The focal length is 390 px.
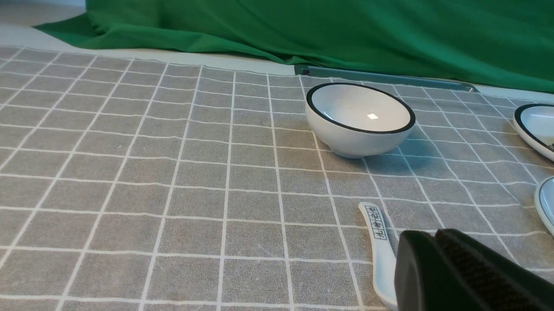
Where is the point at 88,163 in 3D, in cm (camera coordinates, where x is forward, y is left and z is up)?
(35.6, 17.2, -0.3)

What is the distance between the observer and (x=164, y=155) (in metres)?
0.381

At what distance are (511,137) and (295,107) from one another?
0.284 m

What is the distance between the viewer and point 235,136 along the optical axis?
426mm

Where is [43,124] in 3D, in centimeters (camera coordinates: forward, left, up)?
(39.8, 23.7, 3.7)

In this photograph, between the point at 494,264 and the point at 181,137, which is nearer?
the point at 494,264

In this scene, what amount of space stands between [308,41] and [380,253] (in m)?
0.408

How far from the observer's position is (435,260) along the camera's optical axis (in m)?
0.097

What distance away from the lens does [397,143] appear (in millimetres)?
390

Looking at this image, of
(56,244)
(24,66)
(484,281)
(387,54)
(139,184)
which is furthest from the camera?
(387,54)

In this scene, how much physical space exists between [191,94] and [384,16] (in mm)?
320

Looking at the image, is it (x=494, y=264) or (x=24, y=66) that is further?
(x=24, y=66)

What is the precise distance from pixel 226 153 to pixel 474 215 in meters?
0.246

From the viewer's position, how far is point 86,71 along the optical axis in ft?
1.668

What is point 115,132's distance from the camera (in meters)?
0.404

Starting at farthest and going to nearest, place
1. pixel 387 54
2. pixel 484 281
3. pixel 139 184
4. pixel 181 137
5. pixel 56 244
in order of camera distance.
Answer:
pixel 387 54
pixel 181 137
pixel 139 184
pixel 56 244
pixel 484 281

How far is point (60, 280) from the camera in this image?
0.254m

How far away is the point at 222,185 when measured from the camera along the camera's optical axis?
356 millimetres

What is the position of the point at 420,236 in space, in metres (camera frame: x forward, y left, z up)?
(0.109, -0.040, -0.021)

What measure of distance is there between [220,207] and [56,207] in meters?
0.127

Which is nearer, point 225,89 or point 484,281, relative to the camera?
point 484,281

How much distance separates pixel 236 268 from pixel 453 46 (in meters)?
0.538

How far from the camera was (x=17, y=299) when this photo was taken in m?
0.240
